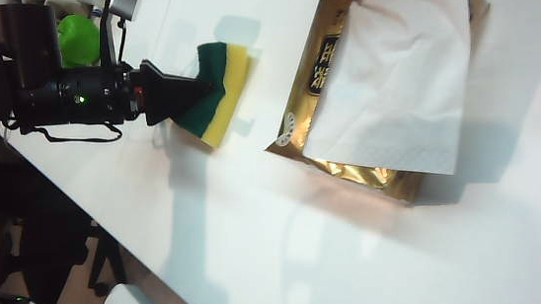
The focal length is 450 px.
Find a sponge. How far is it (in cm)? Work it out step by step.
Pixel: (223, 61)
Endpoints: (196, 135), (228, 45)
Size in the image = √((228 - 196)² + (135 - 45)²) = 96 px
Real size ≈ 9.8 cm
Distance = focal length · real size / size in the image = 450 · 9.8 / 96 = 45.9 cm
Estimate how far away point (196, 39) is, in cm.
55.0
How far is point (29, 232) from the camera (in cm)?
178.9
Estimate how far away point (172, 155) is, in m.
0.543
